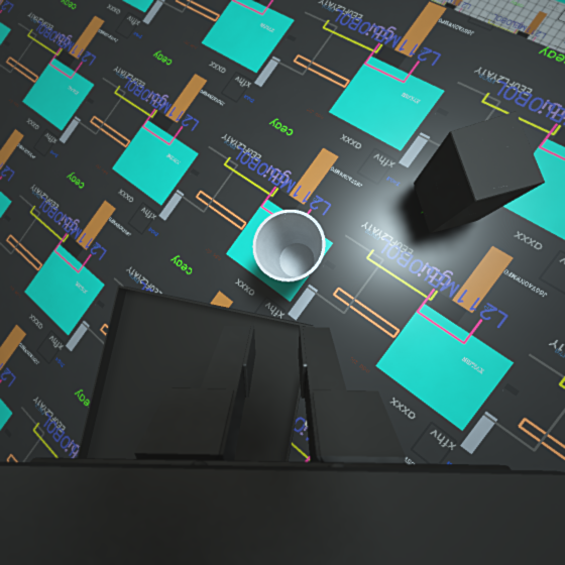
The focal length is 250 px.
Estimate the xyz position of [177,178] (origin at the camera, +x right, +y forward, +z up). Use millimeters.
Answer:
(-168, 394, 167)

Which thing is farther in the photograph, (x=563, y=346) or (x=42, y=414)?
(x=42, y=414)

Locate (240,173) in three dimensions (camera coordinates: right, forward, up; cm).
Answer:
(-6.4, 37.6, 16.7)

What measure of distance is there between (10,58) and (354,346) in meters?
0.833

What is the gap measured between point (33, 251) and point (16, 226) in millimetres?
64

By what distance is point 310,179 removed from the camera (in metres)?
0.357

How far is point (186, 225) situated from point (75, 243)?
202 mm

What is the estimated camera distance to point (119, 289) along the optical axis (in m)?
0.371

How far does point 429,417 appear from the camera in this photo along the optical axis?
0.301m

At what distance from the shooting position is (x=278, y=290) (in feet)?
1.141

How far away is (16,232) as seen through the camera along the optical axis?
0.436 metres

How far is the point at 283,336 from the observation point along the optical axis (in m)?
0.337

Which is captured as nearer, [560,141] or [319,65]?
[560,141]

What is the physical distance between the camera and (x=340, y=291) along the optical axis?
0.334 m

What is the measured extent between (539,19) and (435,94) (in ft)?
4.085

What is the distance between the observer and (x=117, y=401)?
36.8 centimetres

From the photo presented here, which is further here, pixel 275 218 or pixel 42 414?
pixel 42 414
